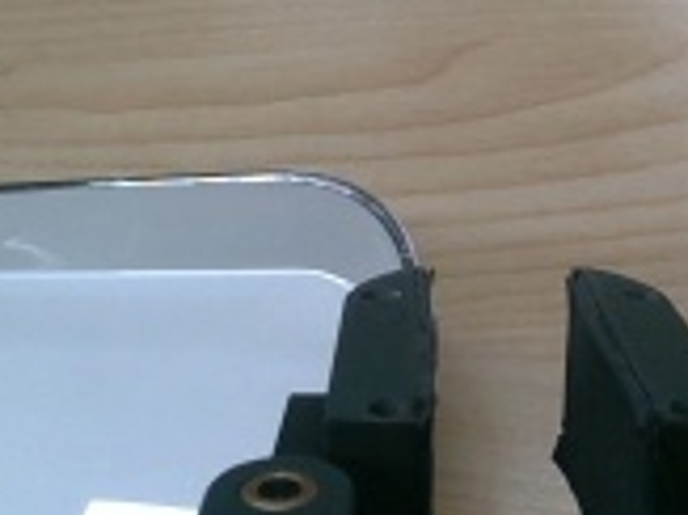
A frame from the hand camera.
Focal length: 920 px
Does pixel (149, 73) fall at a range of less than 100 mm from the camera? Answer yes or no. No
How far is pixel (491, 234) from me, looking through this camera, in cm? That's 18 cm.
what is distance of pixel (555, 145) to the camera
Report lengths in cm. 19 cm.
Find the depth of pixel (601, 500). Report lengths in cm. It's 8 cm away.
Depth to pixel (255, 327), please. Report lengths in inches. Looks like 7 in.
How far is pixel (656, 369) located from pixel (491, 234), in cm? I get 10 cm.
